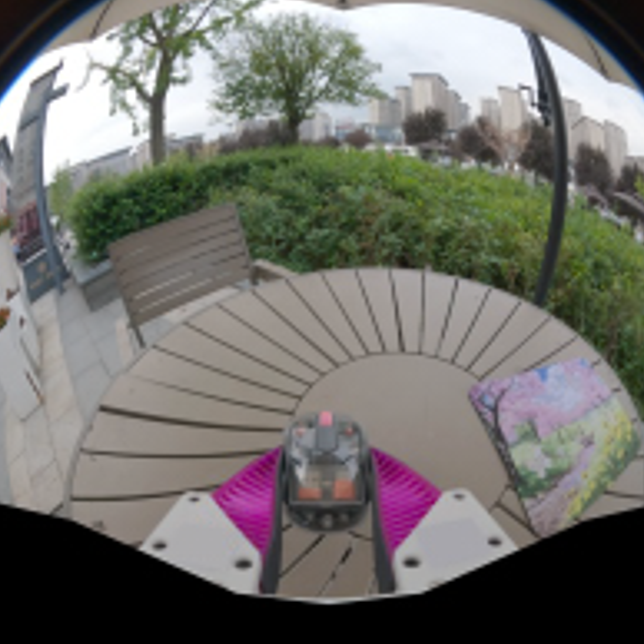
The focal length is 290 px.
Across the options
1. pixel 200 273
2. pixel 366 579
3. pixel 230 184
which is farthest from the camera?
pixel 230 184

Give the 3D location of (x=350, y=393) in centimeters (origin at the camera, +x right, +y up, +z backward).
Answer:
(3.3, -8.4, -33.5)

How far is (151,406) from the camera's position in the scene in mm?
318

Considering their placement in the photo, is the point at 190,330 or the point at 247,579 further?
the point at 190,330

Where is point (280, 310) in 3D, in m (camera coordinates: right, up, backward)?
(-0.072, 0.021, -0.505)

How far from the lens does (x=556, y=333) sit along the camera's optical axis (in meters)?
0.408

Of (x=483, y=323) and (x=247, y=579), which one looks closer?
(x=247, y=579)

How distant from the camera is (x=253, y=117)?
4732 mm

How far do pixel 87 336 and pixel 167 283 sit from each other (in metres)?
1.904

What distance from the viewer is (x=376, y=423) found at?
11.64 inches

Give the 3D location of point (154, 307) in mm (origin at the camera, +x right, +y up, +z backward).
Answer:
(-568, 59, -868)

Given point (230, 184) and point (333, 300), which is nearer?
point (333, 300)

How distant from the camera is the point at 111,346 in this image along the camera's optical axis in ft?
5.958

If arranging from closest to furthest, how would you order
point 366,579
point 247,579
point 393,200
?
point 247,579, point 366,579, point 393,200

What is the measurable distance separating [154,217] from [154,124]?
7.236 feet

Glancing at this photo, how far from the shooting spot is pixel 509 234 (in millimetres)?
1322

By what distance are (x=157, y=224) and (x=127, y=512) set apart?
3.442 metres

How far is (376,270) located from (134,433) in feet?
1.829

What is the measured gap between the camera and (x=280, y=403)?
1.071 ft

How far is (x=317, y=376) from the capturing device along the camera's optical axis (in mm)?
360

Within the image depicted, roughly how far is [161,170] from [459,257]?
3184 millimetres

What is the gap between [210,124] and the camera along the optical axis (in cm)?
432.0

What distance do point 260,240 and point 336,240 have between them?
0.717m
